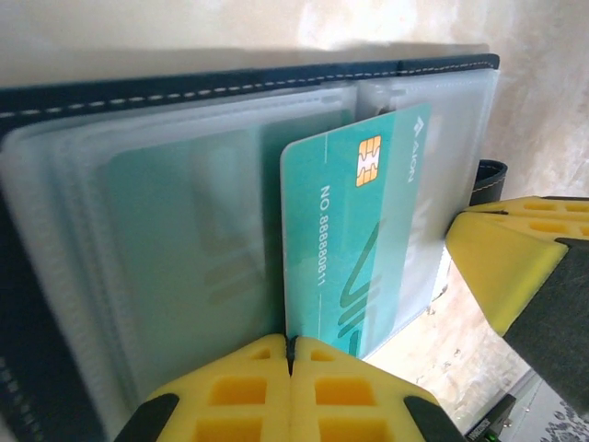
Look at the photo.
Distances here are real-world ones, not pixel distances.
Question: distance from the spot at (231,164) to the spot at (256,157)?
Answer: about 0.2 in

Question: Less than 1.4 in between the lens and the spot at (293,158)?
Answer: no

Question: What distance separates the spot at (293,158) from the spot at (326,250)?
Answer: about 1.0 in

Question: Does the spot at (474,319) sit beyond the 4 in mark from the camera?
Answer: yes

